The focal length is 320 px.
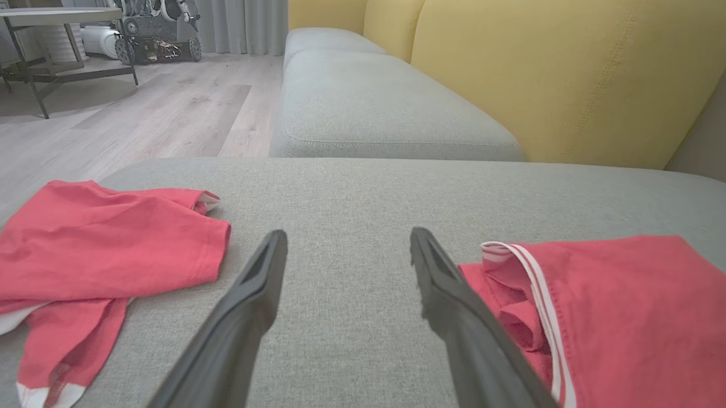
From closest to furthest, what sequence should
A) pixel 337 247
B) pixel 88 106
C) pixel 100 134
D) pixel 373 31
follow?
pixel 337 247, pixel 100 134, pixel 88 106, pixel 373 31

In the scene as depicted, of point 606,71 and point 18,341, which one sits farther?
point 606,71

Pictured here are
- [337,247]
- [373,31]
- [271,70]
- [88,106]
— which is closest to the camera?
[337,247]

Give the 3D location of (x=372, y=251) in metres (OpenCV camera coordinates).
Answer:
(0.009, 0.043, 0.287)

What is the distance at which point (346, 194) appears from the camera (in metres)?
0.367

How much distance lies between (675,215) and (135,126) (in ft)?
6.062

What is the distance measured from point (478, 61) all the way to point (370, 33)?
160.3 cm

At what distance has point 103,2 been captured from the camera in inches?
104.43

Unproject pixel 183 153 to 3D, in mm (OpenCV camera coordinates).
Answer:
(-732, -205, 1249)

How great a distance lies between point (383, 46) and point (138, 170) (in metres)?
1.897

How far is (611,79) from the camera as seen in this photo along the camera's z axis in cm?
60.4

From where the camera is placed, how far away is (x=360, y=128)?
65.7cm

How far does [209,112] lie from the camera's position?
169.1 cm

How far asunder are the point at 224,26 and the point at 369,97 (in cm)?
319.8

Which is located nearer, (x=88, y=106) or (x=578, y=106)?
(x=578, y=106)

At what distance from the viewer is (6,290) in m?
0.184

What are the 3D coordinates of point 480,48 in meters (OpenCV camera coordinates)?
(0.355, -0.470, 0.973)

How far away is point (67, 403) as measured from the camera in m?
0.161

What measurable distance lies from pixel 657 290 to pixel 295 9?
2.957 m

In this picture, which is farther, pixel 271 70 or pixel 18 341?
pixel 271 70

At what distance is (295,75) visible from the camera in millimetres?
1039

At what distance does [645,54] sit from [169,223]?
2.624 ft

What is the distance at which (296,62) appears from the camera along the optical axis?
1.239 m
